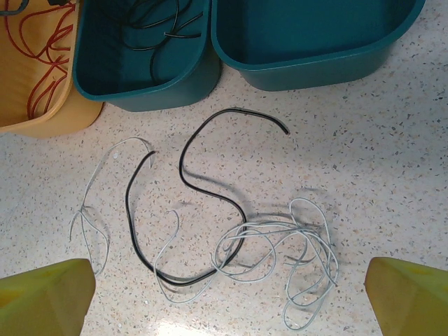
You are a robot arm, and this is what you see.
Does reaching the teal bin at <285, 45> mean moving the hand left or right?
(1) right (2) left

(1)

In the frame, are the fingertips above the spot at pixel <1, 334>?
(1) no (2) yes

(2)

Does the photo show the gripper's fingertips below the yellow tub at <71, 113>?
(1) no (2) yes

(2)

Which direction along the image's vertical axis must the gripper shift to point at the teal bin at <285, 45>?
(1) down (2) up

(2)

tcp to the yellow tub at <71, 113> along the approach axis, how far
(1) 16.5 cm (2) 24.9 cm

(2)

